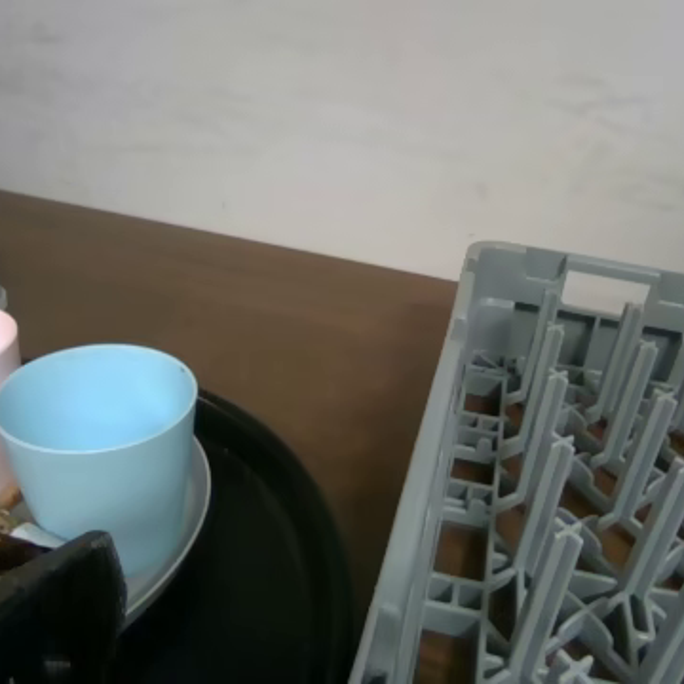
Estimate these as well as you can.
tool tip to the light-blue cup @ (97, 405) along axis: 18.4 cm
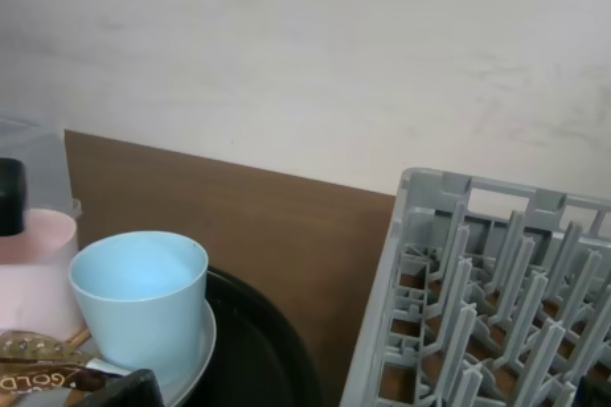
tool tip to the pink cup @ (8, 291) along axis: 13.9 cm
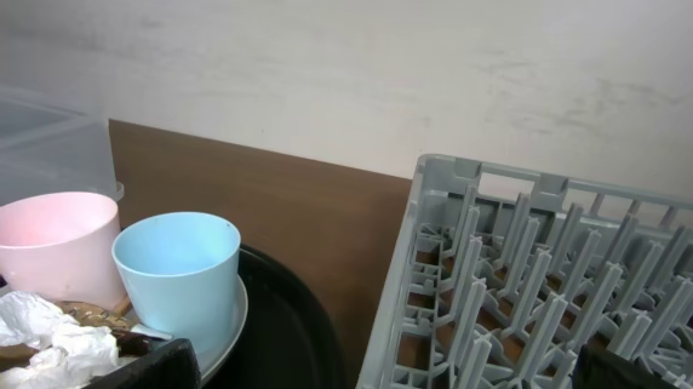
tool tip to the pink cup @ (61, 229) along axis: 18.8 cm
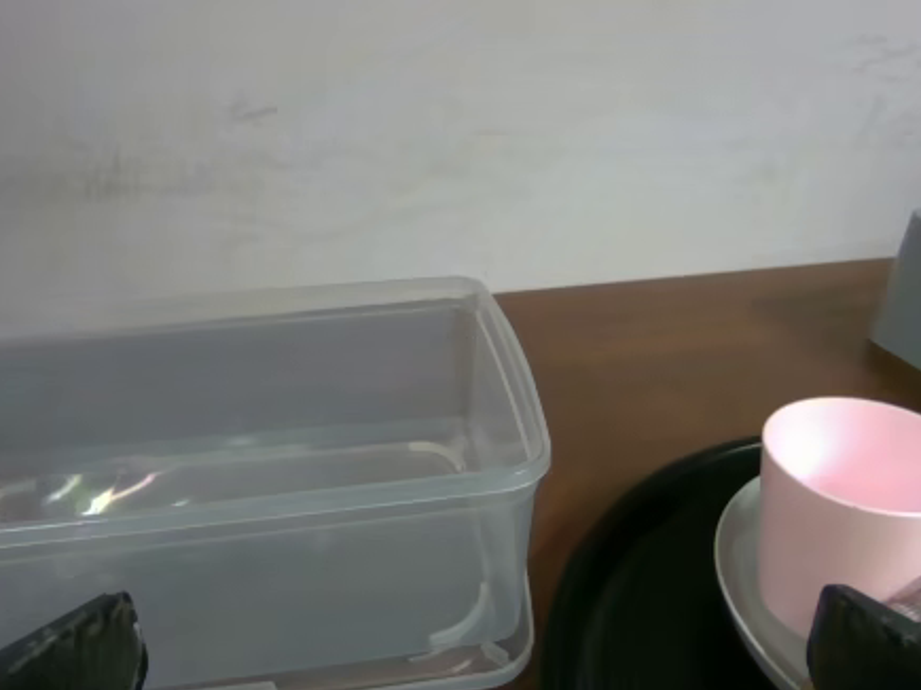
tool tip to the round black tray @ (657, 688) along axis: 12.3 cm
